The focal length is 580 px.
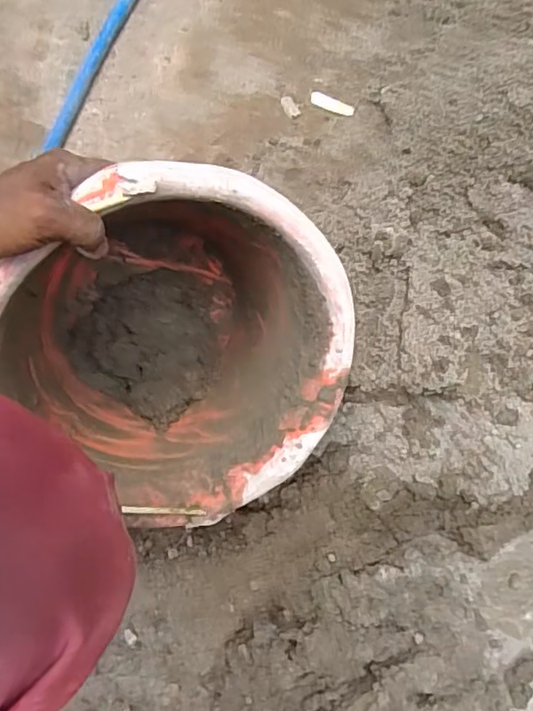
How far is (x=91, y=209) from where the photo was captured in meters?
0.389

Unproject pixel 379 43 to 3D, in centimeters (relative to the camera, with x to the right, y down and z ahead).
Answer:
(14.7, -40.6, 75.3)

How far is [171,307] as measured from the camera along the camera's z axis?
0.603 m

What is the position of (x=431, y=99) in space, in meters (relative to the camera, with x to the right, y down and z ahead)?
(0.182, -0.283, 0.641)

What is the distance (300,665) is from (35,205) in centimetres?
40.3

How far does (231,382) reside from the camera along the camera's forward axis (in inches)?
23.99

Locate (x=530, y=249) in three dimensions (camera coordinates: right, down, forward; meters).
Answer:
(0.236, -0.095, 0.518)

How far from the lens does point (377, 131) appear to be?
69.5 cm

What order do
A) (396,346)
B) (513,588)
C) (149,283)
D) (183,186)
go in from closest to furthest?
1. (183,186)
2. (513,588)
3. (396,346)
4. (149,283)

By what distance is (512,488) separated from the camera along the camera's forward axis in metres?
0.476

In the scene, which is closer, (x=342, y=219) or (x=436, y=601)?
(x=436, y=601)

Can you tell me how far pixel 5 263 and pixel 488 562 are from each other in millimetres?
434

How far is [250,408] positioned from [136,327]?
0.485 ft

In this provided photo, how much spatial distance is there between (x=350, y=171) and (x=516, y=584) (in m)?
0.475

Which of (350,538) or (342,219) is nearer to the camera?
(350,538)

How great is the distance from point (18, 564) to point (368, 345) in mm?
417

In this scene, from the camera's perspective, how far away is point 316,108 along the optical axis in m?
0.734

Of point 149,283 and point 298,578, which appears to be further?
point 149,283

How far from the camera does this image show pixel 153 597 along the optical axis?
571mm

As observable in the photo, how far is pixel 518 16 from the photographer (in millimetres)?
698

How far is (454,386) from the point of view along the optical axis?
19.54 inches

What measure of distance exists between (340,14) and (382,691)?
0.784 m

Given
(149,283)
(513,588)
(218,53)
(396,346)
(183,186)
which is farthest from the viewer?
(218,53)
